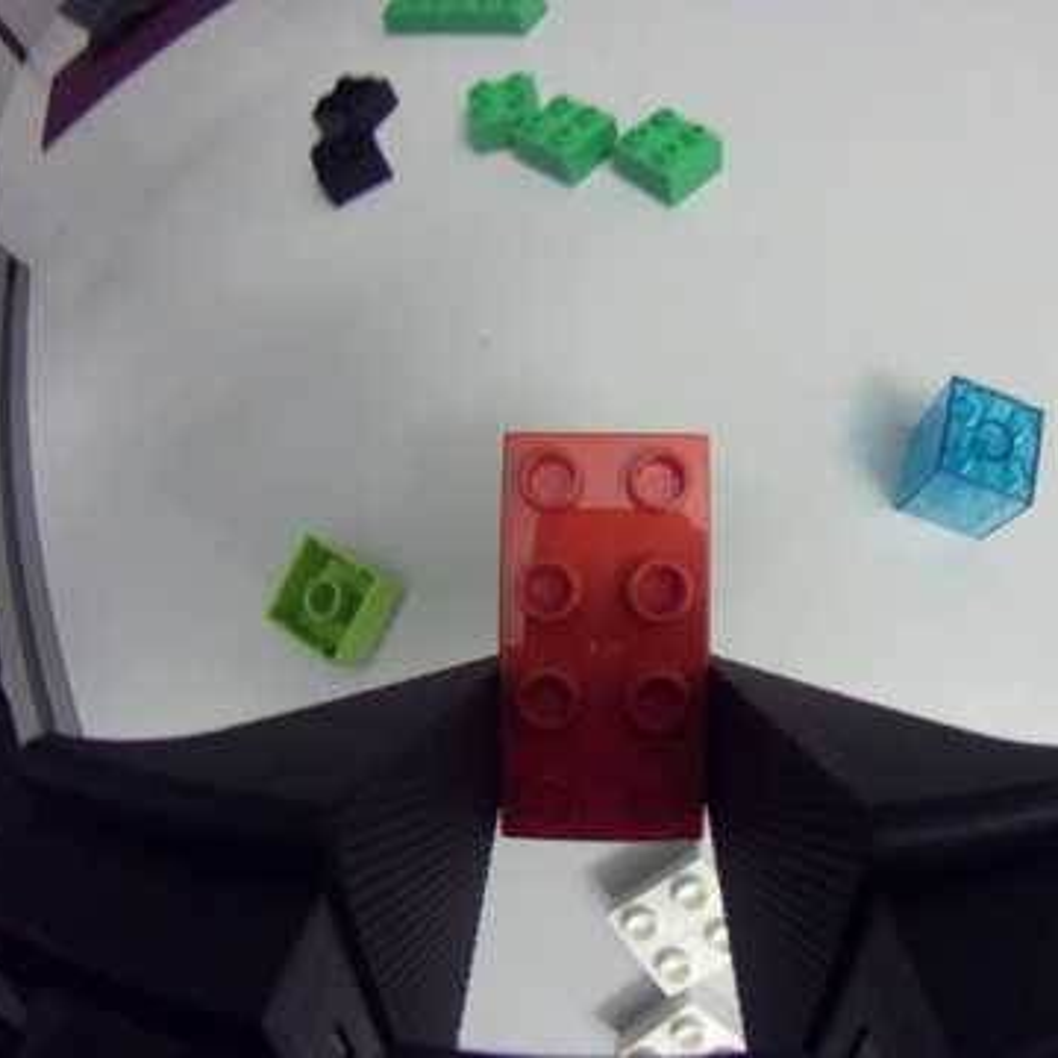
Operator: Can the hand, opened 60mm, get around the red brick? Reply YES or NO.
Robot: YES
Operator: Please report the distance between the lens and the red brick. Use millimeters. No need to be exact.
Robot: about 96mm
